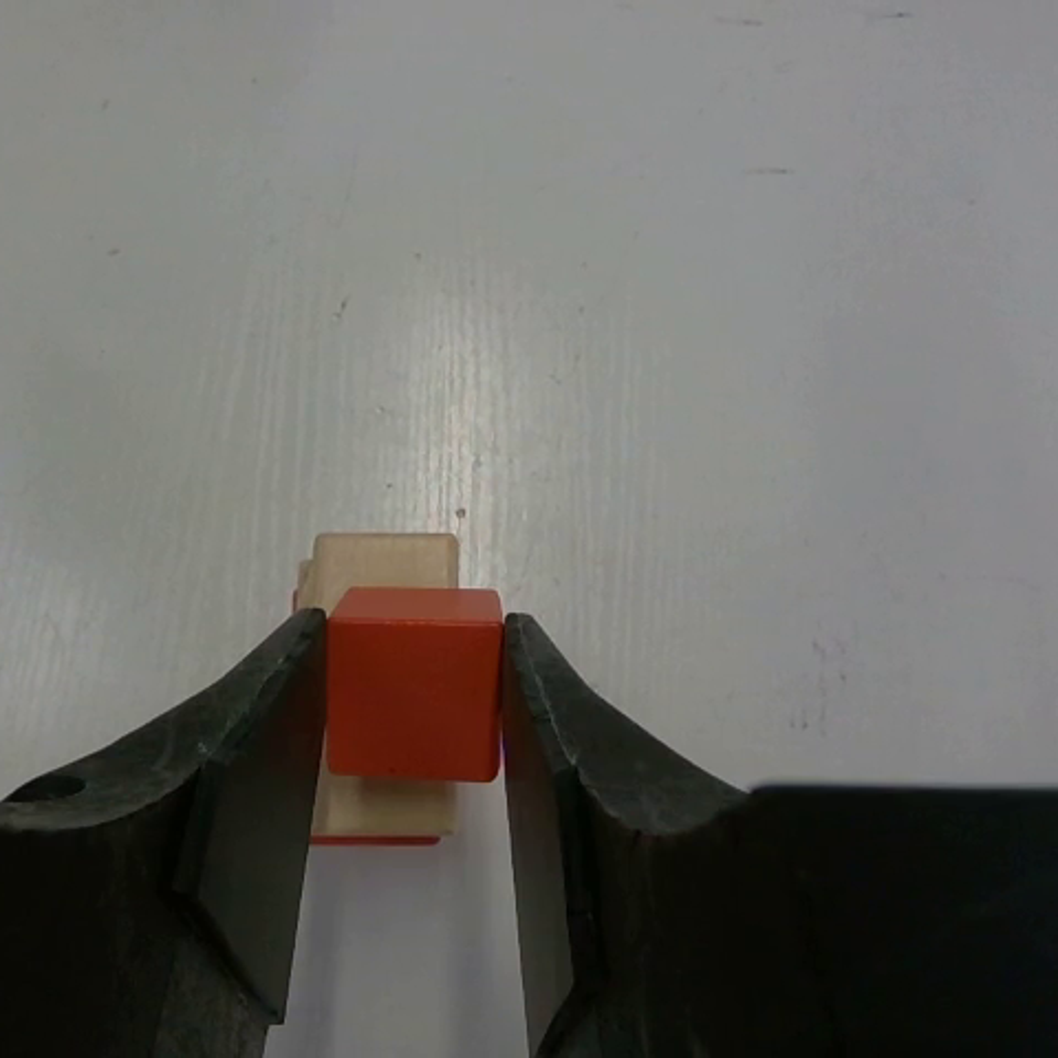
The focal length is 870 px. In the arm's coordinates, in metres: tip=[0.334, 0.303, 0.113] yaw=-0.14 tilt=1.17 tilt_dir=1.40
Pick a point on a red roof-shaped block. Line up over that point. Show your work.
Red roof-shaped block: at (417, 679)
Going straight down, the gripper lands at: (413, 633)
Offset right in the picture ≈ 0.000 m
Offset up in the picture ≈ -0.008 m
Picture right, in the arm's axes = (cos(yaw), sin(yaw)) = (cos(-0.14), sin(-0.14)) = (0.990, -0.140)
Picture up, in the arm's axes = (-sin(yaw), cos(yaw)) = (0.140, 0.990)
Move = offset right · picture right + offset up · picture up = 0.000 · (0.990, -0.140) + (-0.008) · (0.140, 0.990) = (-0.001, -0.008) m
Target = tip + move = (0.334, 0.303) + (-0.001, -0.008) = (0.333, 0.295) m
Length of the move = √((-0.001)² + (-0.008)²) = 0.008 m
Already lined up (within 0.02 m)? 0.008 < 0.02, so yes
